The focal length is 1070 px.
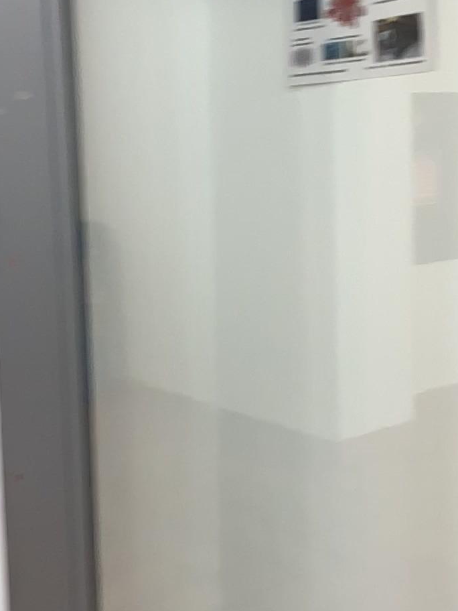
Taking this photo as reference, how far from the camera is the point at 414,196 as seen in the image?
155 centimetres

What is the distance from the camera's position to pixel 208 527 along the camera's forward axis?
6.44ft

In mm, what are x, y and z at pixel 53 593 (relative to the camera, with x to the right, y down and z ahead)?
(-277, 456, 1760)

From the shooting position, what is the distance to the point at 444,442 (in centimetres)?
157

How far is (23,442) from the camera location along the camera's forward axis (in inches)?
68.7

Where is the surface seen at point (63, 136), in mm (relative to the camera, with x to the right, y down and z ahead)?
(-247, -254, 1610)

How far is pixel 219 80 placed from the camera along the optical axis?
1842mm

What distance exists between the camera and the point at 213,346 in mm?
1918

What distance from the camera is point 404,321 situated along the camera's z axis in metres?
1.60

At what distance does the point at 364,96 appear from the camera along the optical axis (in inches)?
63.0

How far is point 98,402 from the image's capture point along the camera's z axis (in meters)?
1.78

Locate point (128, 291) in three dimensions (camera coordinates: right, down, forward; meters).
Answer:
(-0.17, -0.02, 1.79)
